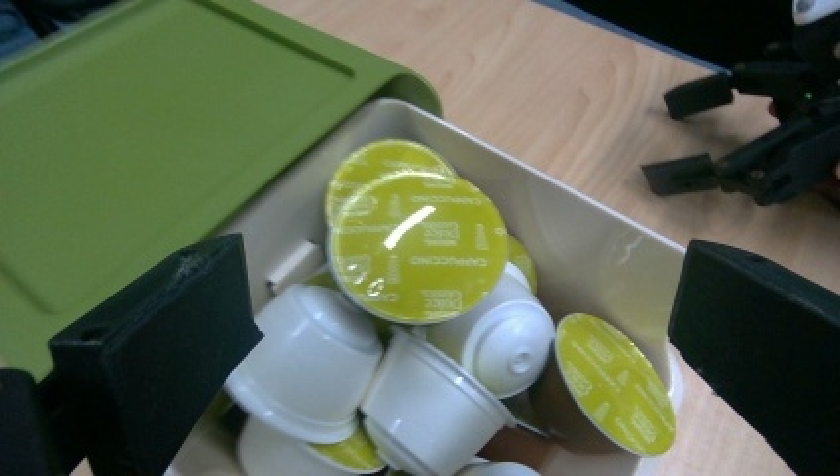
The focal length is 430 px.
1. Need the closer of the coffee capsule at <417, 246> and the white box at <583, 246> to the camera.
It looks like the coffee capsule is nearer.
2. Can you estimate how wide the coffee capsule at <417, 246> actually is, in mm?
Looks like 53 mm.
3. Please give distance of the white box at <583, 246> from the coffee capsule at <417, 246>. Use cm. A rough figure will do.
Roughly 7 cm in a straight line.
